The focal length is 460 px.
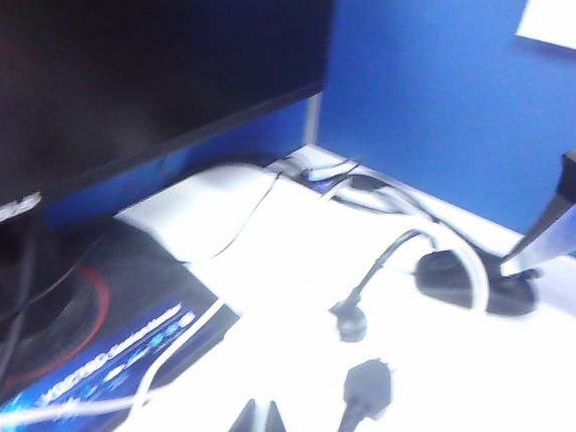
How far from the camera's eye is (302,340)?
353 mm

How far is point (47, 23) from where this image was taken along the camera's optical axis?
23.7 cm

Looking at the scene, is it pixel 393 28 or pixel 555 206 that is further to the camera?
pixel 393 28

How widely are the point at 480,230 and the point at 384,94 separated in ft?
0.753

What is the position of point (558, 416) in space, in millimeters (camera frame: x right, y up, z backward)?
(204, -151, -338)

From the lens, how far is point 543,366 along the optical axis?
375 mm

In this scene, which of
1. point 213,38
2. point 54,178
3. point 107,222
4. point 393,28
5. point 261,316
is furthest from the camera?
point 393,28

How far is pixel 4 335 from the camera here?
1.069 feet

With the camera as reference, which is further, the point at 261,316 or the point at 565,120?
the point at 565,120

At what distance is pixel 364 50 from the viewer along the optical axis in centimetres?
62.9

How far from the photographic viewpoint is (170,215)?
1.613 feet

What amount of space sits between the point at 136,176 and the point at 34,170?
226mm

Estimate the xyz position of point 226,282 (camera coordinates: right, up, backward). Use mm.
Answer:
(-56, -60, -421)

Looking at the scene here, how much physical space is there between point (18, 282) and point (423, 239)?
38.1 cm

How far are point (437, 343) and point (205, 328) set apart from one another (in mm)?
195

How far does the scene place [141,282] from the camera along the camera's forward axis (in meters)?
0.397

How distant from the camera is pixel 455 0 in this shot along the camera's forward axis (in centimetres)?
52.9

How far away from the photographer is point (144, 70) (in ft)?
0.947

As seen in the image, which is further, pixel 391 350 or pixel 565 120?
pixel 565 120

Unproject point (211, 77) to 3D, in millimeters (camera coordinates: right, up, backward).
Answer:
(-55, 100, -335)

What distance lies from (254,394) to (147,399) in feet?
0.245

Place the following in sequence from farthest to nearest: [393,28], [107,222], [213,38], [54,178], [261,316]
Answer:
1. [393,28]
2. [107,222]
3. [261,316]
4. [213,38]
5. [54,178]

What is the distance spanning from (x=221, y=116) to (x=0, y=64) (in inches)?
6.30
